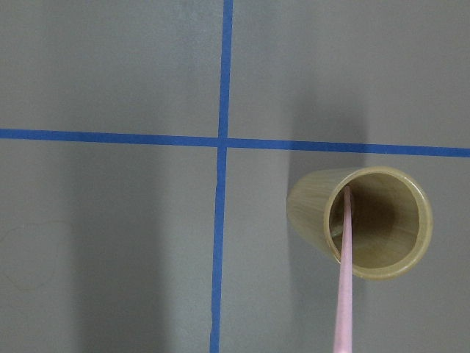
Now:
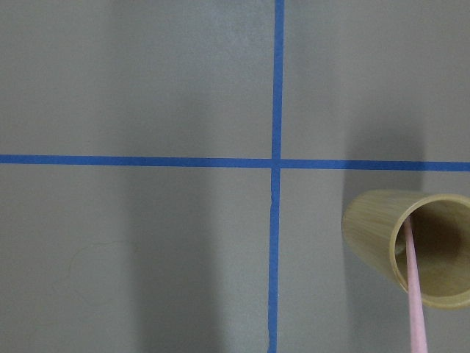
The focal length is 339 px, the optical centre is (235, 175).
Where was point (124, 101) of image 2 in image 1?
[62, 71]
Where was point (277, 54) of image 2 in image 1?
[225, 31]
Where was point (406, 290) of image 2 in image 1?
[339, 261]
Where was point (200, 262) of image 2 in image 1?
[142, 243]
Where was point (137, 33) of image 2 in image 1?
[78, 0]
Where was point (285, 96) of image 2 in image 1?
[233, 74]
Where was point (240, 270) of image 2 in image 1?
[184, 251]
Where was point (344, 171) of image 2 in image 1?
[290, 152]
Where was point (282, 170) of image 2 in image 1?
[228, 149]
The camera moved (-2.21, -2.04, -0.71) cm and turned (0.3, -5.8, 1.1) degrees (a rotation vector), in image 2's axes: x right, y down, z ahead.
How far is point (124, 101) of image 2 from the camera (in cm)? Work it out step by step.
In image 1: (62, 71)
Lens distortion: small
Without the rotation = (62, 71) rotated by (-0.3, 5.8, -1.1) degrees = (102, 80)
Disparity in x = 102 − 124 = -22 px
Pixels from centre = 102 − 235 = -133 px
Depth = (focal length × move right − pixels from centre × move ahead) ÷ disparity = (339 × (-2.21) − (-133) × (-0.71)) ÷ (-22) = (-749.19 − 94.43) ÷ (-22) = -843.62 ÷ (-22) = 38.3 cm
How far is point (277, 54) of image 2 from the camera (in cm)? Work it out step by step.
In image 1: (225, 31)
Lens distortion: small
Without the rotation = (225, 31) rotated by (-0.3, 5.8, -1.1) degrees = (257, 33)
Disparity in y = 33 − 54 = -21 px
Pixels from centre = 33 − 175 = -142 px
Depth = (focal length × move down − pixels from centre × move ahead) ÷ disparity = (339 × (-2.04) − (-142) × (-0.71)) ÷ (-21) = (-691.56 − 100.82) ÷ (-21) = -792.38 ÷ (-21) = 37.7 cm
